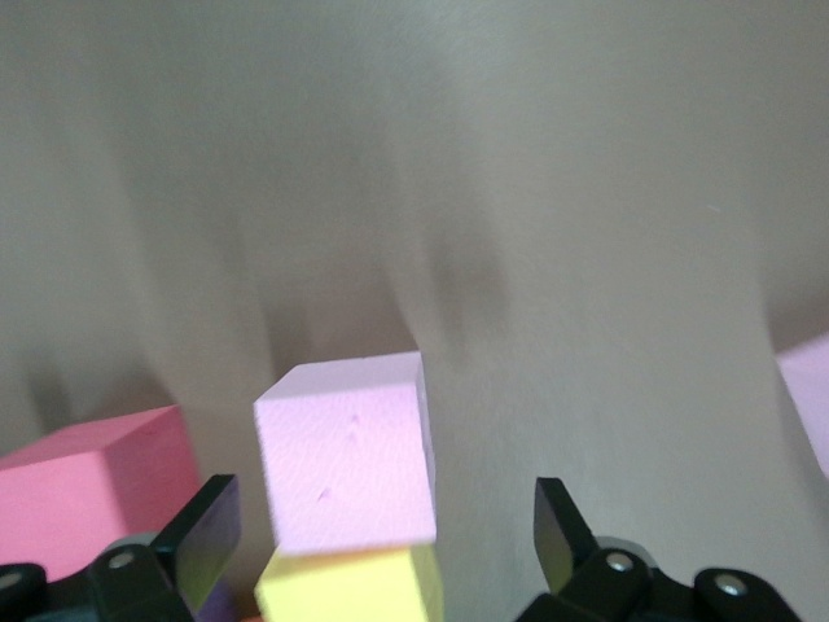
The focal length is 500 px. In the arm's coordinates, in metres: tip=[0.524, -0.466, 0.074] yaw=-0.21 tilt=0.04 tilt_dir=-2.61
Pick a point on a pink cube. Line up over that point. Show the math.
Pink cube: at (347, 449)
Where the gripper would land: (387, 505)
Error right in the picture ≈ -0.012 m
Error up in the picture ≈ 0.019 m
Picture right, in the arm's axes = (cos(yaw), sin(yaw)) = (cos(-0.21), sin(-0.21)) = (0.978, -0.208)
Picture up, in the arm's axes = (-sin(yaw), cos(yaw)) = (0.208, 0.978)
Move = error right × picture right + error up × picture up = -0.012 × (0.978, -0.208) + 0.019 × (0.208, 0.978) = (-0.008, 0.021) m
Target = tip + move = (0.524, -0.466) + (-0.008, 0.021) = (0.516, -0.445) m
Distance to move = √((-0.008)² + 0.021²) = 0.022 m
Lined up before the move (within 0.02 m)? 0.022 ≥ 0.02, so no
